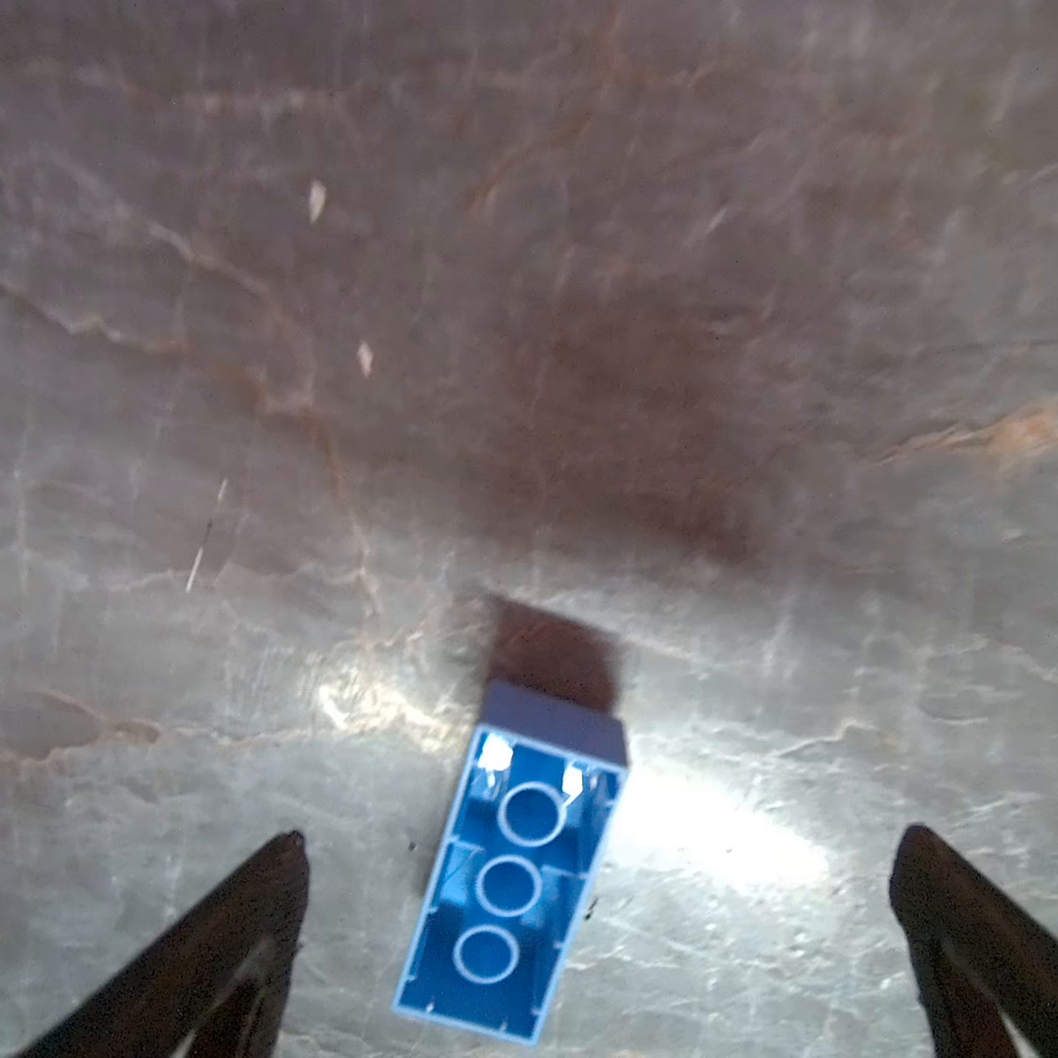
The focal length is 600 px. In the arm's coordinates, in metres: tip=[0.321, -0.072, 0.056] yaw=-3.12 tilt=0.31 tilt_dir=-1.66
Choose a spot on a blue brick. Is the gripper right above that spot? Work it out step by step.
Blue brick: at (539, 791)
Spot straight below the gripper: (590, 778)
Gap right in the picture ≈ -0.010 m
Gap up in the picture ≈ -0.005 m
Picture right, in the arm's axes = (cos(yaw), sin(yaw)) = (cos(-3.12), sin(-3.12)) = (-1.000, -0.022)
Picture up, in the arm's axes = (-sin(yaw), cos(yaw)) = (0.022, -1.000)
Move = gap right · picture right + gap up · picture up = -0.010 · (-1.000, -0.022) + (-0.005) · (0.022, -1.000) = (0.010, 0.005) m
New position = tip + move = (0.321, -0.072) + (0.010, 0.005) = (0.331, -0.067) m
Length of the move = √(0.010² + 0.005²) = 0.011 m
Lined up (within 0.02 m)? 0.011 < 0.02, so yes
